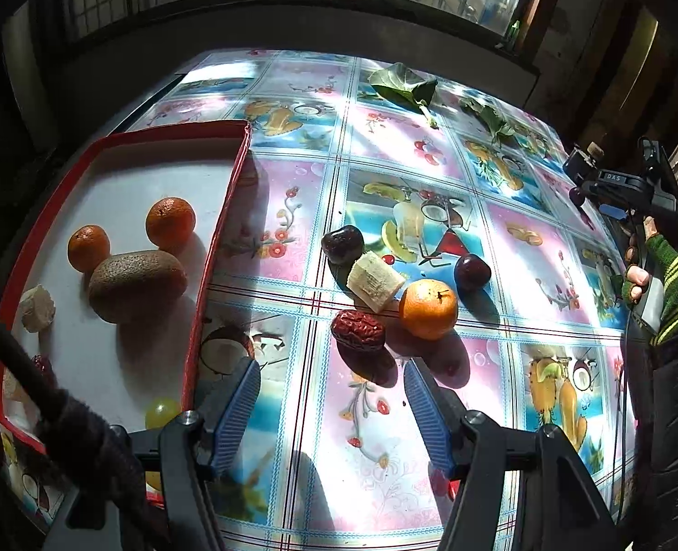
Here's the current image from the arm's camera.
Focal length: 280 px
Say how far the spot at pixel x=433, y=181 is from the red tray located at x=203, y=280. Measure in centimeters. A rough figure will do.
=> About 22 centimeters.
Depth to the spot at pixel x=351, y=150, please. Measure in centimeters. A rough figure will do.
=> Roughly 26 centimeters from the viewpoint.
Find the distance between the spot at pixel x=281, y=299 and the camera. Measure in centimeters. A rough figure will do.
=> Close to 17 centimeters.
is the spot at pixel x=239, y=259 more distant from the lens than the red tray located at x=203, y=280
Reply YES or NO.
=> YES
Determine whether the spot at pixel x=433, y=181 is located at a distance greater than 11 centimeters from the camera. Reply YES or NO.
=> YES
